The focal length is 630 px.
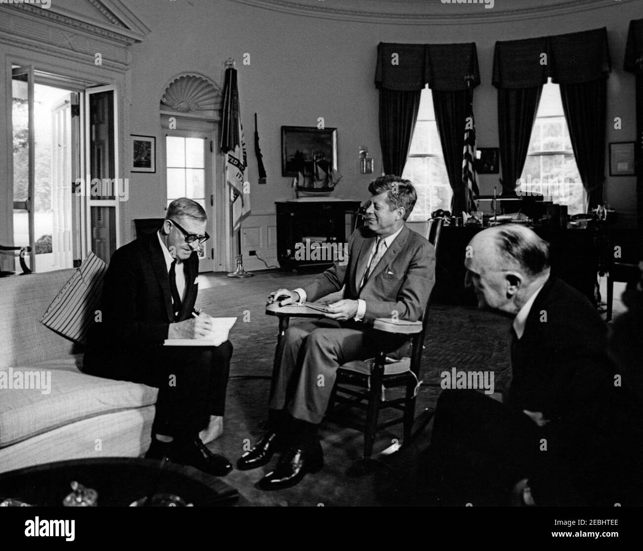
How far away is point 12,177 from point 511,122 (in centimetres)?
740

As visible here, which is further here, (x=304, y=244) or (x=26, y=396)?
(x=304, y=244)

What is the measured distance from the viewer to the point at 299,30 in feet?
33.7

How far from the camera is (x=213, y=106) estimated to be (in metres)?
9.57

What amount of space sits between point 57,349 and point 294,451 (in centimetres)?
132

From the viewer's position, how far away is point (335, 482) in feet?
8.86

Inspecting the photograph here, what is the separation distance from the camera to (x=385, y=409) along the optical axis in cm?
372

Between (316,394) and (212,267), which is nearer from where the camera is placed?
(316,394)

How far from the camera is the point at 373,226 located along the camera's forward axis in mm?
3223

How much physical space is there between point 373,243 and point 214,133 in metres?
6.94

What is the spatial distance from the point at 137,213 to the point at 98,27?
2.32 m

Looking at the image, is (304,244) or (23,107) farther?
(304,244)

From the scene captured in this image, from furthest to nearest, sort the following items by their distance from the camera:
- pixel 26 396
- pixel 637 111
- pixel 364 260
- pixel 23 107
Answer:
pixel 637 111
pixel 23 107
pixel 364 260
pixel 26 396

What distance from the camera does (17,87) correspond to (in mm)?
6504

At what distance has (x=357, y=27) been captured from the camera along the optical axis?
1059cm

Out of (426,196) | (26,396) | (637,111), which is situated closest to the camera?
(26,396)

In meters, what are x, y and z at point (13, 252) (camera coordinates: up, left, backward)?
(0.21, 2.90, -5.98)

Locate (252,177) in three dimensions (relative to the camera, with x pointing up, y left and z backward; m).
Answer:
(1.55, 1.08, -10.03)

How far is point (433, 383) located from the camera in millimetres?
4180

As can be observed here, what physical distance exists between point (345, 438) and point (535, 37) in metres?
8.95

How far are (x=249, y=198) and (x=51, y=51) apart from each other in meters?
3.55

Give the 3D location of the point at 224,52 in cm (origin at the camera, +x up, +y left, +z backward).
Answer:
(334, 145, -949)

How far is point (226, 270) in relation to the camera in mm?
10062
